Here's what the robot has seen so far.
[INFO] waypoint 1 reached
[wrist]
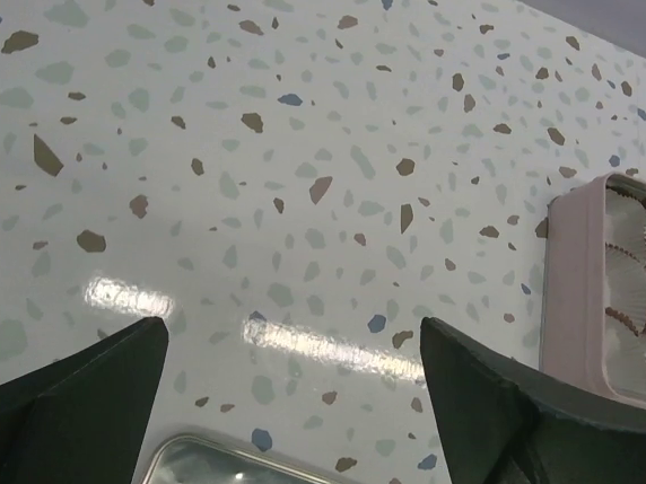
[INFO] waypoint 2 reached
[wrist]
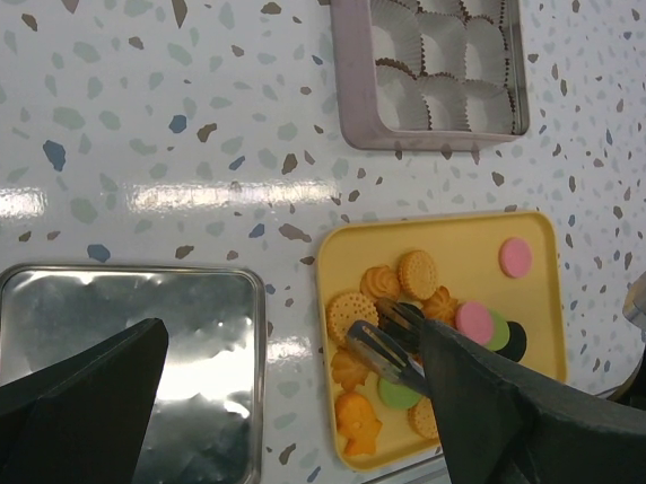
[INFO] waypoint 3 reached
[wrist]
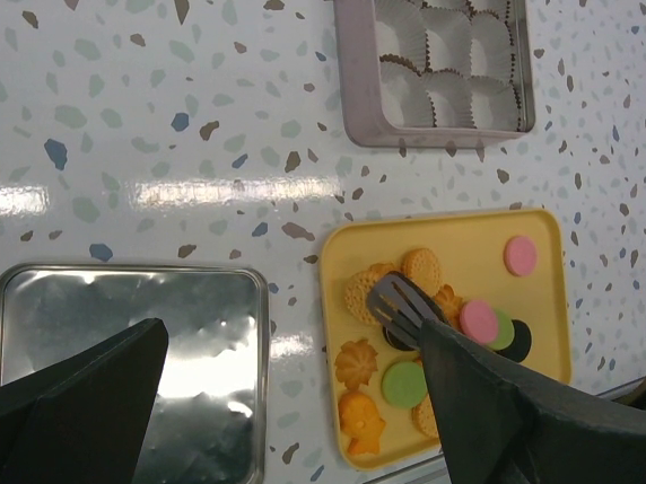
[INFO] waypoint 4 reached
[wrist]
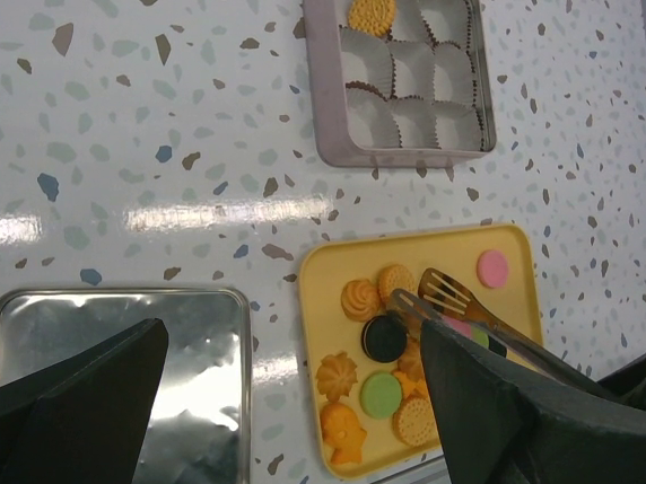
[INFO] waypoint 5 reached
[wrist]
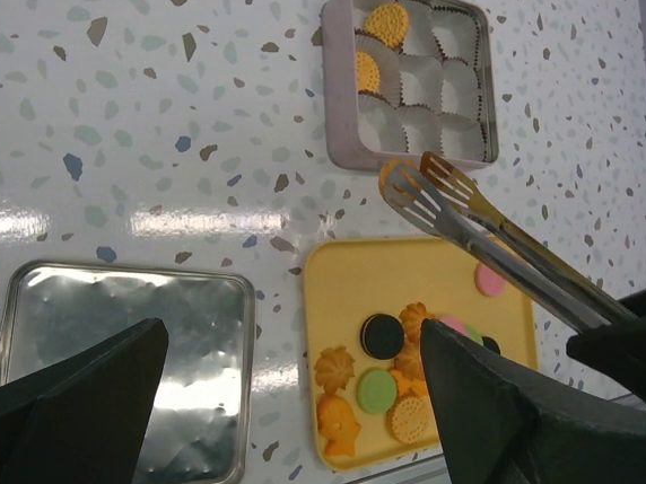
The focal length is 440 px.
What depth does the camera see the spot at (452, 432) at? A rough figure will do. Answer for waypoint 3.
11 cm.
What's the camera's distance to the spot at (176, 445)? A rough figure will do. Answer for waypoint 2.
Maybe 32 cm.
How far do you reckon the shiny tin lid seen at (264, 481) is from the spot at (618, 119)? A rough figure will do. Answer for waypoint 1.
Best guess: 49 cm.
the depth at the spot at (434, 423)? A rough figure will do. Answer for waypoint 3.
The camera is 41 cm from the spot at (434, 423).
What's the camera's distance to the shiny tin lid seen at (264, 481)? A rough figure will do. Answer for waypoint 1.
Roughly 27 cm.
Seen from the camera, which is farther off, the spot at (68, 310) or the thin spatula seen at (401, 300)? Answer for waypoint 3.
The thin spatula seen at (401, 300) is the farther one.
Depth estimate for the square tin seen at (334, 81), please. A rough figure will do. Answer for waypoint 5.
It's about 43 cm away.
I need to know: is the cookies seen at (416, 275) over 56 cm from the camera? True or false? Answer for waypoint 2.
False
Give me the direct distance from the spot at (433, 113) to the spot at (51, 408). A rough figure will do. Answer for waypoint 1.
Close to 38 cm.
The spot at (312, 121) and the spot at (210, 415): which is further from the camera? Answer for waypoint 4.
That's the spot at (312, 121).
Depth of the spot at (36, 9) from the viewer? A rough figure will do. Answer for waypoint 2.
Somewhere near 30 cm.
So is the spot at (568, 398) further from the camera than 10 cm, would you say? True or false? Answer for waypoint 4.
False
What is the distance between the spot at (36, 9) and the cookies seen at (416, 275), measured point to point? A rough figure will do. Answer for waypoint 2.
About 36 cm.
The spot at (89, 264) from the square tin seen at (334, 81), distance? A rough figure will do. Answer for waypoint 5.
28 cm or so.
